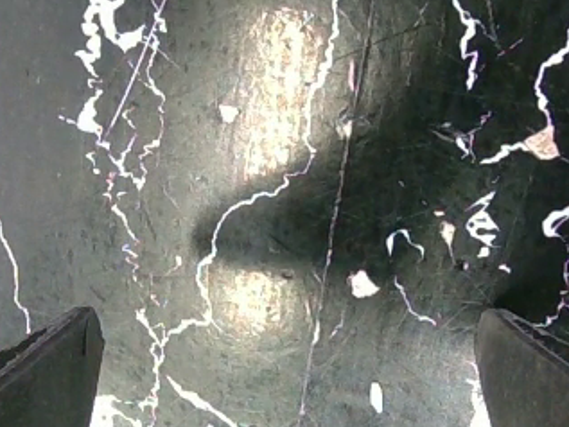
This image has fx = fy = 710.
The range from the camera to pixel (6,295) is 7.8 inches.
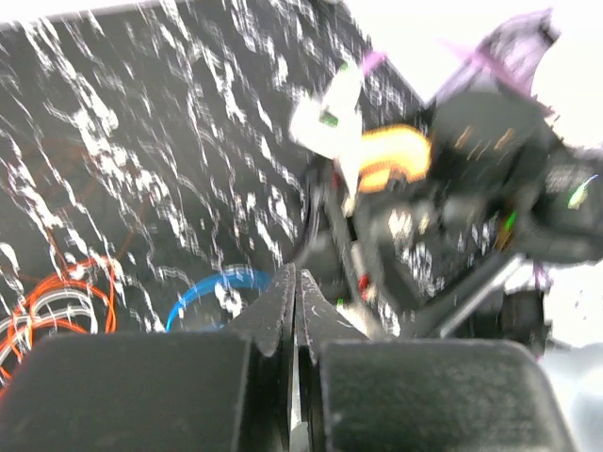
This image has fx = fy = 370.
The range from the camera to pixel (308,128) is 10.3 inches.
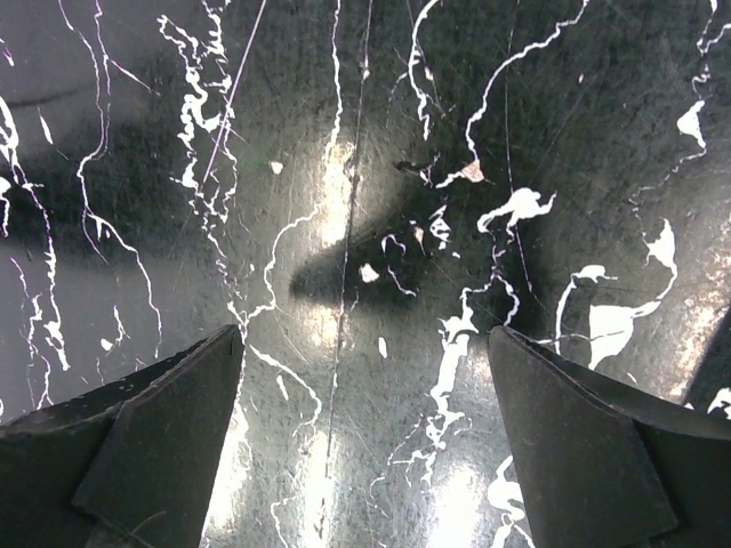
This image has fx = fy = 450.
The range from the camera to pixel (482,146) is 5.3 inches.
